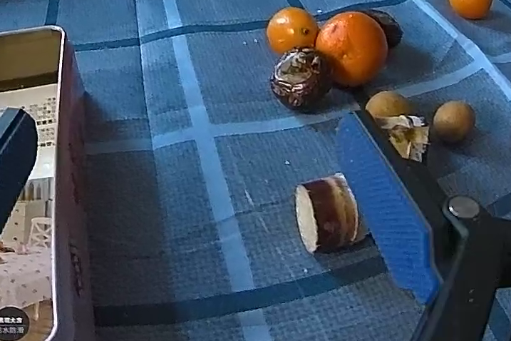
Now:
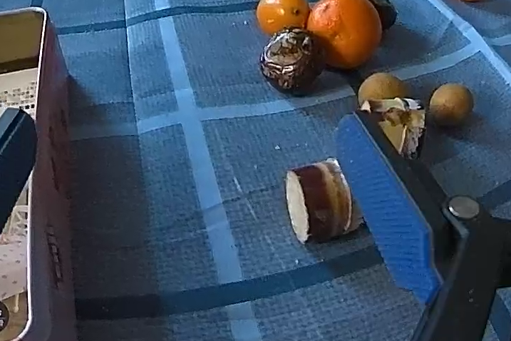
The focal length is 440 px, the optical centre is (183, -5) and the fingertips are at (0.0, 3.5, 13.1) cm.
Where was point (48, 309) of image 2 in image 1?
[72, 317]
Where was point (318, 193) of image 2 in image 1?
[326, 206]
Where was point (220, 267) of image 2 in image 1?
[233, 276]
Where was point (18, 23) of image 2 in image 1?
[35, 40]
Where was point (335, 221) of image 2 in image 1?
[342, 232]
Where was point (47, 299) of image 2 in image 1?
[70, 307]
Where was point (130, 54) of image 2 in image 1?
[144, 72]
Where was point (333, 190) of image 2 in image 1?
[340, 204]
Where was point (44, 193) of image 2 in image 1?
[65, 207]
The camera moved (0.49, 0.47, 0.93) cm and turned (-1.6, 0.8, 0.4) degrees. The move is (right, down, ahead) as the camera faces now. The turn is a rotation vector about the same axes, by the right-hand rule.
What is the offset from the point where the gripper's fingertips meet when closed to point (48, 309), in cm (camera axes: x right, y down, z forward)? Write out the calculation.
In image 1: (72, 317)
Lens distortion: too large to triangulate
Estimated depth ≈ 11.3 cm
Right of the camera ≈ -4.5 cm
Down from the camera ≈ 10.4 cm
Offset = (right, down, depth) - fingertips = (-4.5, 10.4, 11.3) - (0.0, 3.5, 13.1) = (-4.5, 6.9, -1.8) cm
Would the fingertips close on that exact spot? no
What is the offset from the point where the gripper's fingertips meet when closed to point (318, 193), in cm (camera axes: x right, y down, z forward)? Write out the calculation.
In image 1: (326, 206)
Lens distortion: too large to triangulate
Estimated depth ≈ 15.5 cm
Right of the camera ≈ 5.3 cm
Down from the camera ≈ 7.8 cm
Offset = (right, down, depth) - fingertips = (5.3, 7.8, 15.5) - (0.0, 3.5, 13.1) = (5.3, 4.3, 2.4) cm
Would the fingertips close on that exact spot? no
